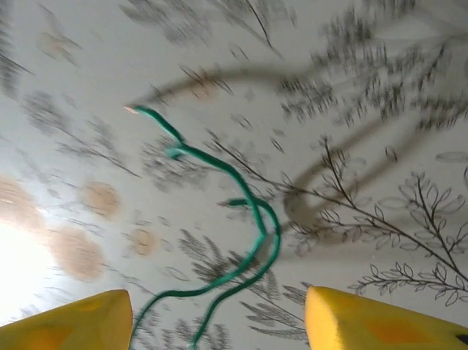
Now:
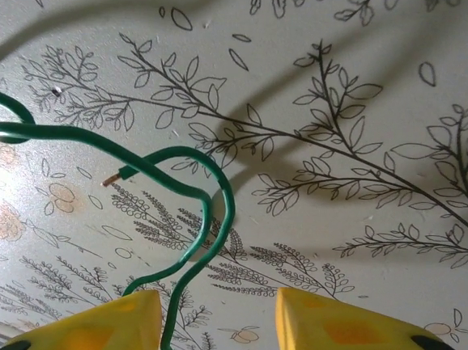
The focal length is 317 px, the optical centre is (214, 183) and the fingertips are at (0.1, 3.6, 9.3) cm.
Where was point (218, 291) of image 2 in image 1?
[254, 335]
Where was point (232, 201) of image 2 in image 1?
[279, 238]
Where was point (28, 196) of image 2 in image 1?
[115, 240]
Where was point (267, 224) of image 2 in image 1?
[296, 264]
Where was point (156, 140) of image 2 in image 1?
[221, 196]
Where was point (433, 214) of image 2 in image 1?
[419, 254]
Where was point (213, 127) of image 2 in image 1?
[260, 187]
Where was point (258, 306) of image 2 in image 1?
out of view
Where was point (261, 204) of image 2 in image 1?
[290, 246]
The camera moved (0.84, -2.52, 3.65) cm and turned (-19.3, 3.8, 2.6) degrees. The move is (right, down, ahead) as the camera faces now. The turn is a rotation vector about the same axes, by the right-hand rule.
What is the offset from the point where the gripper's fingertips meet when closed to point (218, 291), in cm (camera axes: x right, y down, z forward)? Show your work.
Match in image 1: (254, 335)
Lens distortion: small
Corrected for the turn = (254, 335) rotated by (19.3, -3.8, -2.6) degrees = (234, 216)
Shift in y = 216 - 291 = -75 px
Pixels from centre = 216 - 183 = 33 px
Depth = (focal length * move down - pixels from centre * move ahead) / shift = (317 * (-2.52) - 33 * 3.65) / (-75) = (-798.84 - 120.45) / (-75) = -919.29 / (-75) = 12.3 cm
Right of the camera = (x - centre x) * depth / focal length = (218 - 214) * 12.3 / 317 = 0.2 cm
Down from the camera = (y - centre y) * depth / focal length = (291 - 183) * 12.3 / 317 = 4.2 cm
Offset = (right, down, depth) - fingertips = (0.2, 4.2, 12.3) - (0.1, 3.6, 9.3) = (0.1, 0.6, 3.0) cm
Would the fingertips close on that exact spot? no
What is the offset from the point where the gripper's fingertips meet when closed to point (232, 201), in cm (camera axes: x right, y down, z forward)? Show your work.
Match in image 1: (279, 238)
Lens distortion: small
Corrected for the turn = (279, 238) rotated by (19.3, -3.8, -2.6) degrees = (257, 128)
Shift in y = 128 - 201 = -73 px
Pixels from centre = 128 - 183 = -55 px
Depth = (focal length * move down - pixels from centre * move ahead) / shift = (317 * (-2.52) - (-55) * 3.65) / (-73) = (-798.84 - (-200.75)) / (-73) = -598.09 / (-73) = 8.2 cm
Right of the camera = (x - centre x) * depth / focal length = (232 - 214) * 8.2 / 317 = 0.5 cm
Down from the camera = (y - centre y) * depth / focal length = (201 - 183) * 8.2 / 317 = 0.5 cm
Offset = (right, down, depth) - fingertips = (0.5, 0.5, 8.2) - (0.1, 3.6, 9.3) = (0.4, -3.1, -1.1) cm
Would the fingertips close on that exact spot? no
